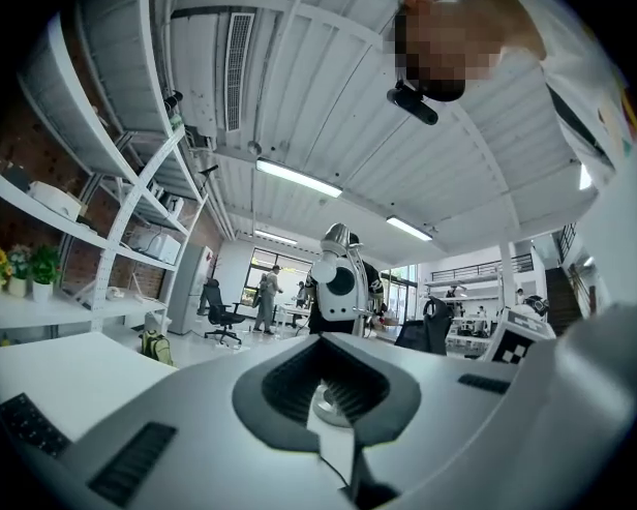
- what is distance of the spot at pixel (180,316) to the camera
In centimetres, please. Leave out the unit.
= 182.5
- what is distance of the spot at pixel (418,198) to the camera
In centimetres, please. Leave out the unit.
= 232.9
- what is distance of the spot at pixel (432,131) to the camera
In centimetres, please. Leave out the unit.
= 124.8
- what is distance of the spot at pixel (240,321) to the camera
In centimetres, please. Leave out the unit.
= 243.9
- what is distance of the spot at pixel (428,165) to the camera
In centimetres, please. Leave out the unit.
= 168.1
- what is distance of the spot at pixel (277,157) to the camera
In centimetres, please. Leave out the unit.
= 211.9
